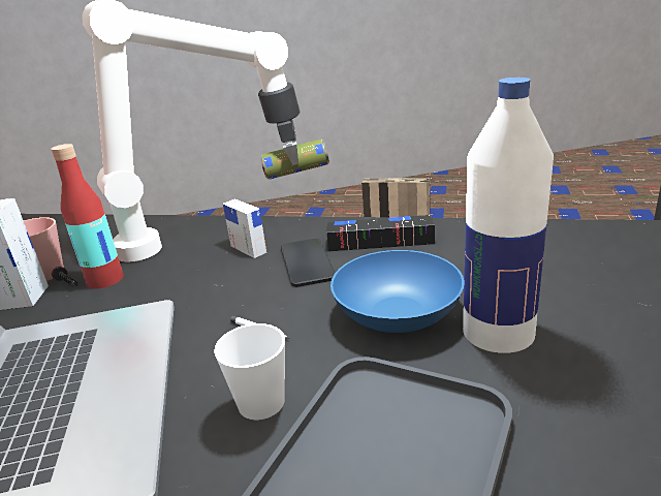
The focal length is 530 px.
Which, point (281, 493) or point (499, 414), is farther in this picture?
point (499, 414)

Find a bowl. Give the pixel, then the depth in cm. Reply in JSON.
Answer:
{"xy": [397, 289], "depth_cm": 77.5}

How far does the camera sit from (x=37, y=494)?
50.1 centimetres

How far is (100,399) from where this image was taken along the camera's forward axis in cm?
61.3

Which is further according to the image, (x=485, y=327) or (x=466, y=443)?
(x=485, y=327)

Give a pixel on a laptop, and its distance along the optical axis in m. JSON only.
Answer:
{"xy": [85, 403], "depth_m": 0.609}

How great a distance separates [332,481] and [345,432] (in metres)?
0.060

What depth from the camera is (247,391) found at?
55.2 cm

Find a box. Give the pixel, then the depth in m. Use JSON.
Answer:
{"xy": [245, 227], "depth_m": 0.904}

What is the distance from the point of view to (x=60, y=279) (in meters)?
0.910

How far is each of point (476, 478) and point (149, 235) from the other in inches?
27.83

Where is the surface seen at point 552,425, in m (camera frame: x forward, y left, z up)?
(0.535, -0.223, -0.178)

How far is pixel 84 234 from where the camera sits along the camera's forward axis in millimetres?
830

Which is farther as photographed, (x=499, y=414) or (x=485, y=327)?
(x=485, y=327)

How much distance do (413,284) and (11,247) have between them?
0.605 metres

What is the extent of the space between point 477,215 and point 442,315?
14.3cm

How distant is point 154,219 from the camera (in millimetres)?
1123

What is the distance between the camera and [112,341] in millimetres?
715

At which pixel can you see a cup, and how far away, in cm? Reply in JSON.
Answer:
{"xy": [258, 379], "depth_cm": 54.4}

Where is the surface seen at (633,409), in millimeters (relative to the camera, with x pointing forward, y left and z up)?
(543, -310, -165)

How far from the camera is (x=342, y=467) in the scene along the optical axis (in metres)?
0.508
